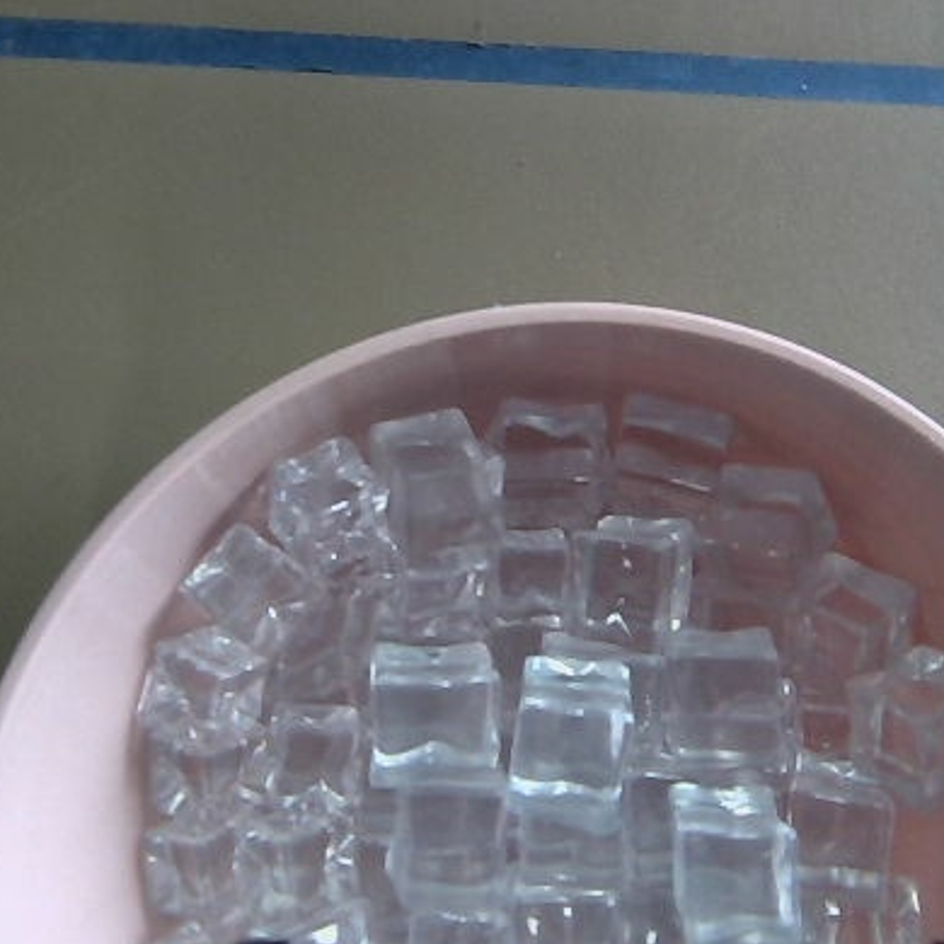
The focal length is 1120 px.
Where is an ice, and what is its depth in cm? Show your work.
Pixel: (923, 715)
Endpoints: (925, 647), (925, 807)
Size in pixels = 807 - 647 = 160 px
Real size ≈ 3.2 cm
Depth = focal length × real size / size in pixels = 1120 × 3.2 / 160 = 22.4 cm
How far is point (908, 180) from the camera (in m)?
0.293
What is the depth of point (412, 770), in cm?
22.3
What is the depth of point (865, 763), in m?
0.230
